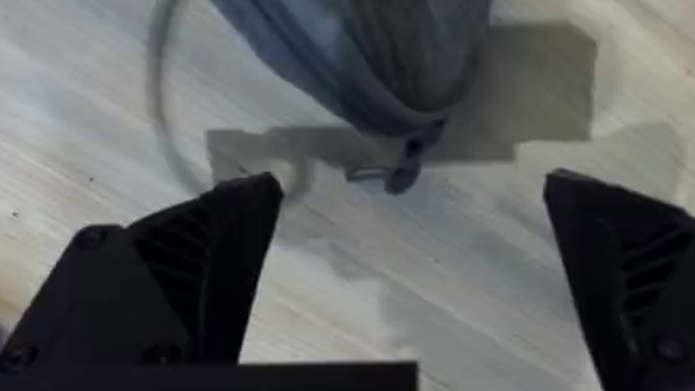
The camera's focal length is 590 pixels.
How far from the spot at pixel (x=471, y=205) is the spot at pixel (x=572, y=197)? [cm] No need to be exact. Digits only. 7
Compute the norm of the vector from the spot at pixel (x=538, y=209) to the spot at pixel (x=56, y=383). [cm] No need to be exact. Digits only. 18
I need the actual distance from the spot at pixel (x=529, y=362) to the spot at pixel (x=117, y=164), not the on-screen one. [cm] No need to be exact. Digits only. 20
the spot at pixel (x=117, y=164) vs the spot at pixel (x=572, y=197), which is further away spot at pixel (x=117, y=164)
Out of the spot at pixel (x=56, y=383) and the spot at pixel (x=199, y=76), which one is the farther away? spot at pixel (x=199, y=76)
